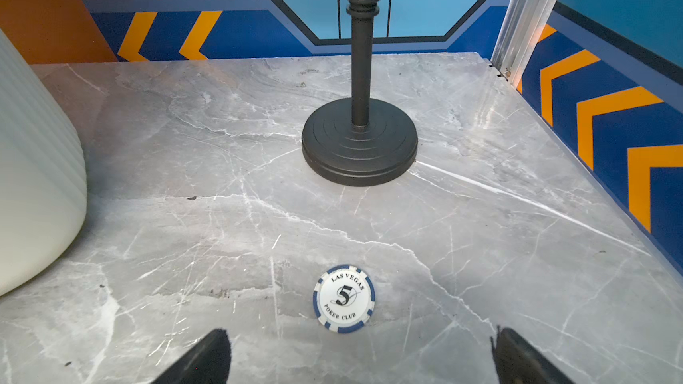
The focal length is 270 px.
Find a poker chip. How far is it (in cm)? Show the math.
Location: (345, 294)
Edges: (313, 298), (375, 298)
Size in the image = 375 − 313 = 62 px
Physical size ≈ 3.9 cm
Depth = focal length × physical size / size in the image = 270 × 3.9 / 62 = 17.0 cm
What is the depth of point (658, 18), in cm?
24.8
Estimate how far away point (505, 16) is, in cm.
40.4
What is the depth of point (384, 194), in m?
0.231
